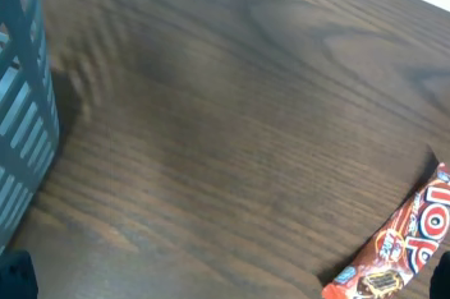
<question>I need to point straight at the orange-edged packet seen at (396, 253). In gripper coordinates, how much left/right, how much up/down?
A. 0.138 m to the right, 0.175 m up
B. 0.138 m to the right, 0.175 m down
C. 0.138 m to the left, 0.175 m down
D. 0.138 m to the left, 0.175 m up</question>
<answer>B</answer>
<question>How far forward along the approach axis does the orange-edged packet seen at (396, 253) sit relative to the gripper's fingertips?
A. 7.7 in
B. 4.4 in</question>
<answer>A</answer>
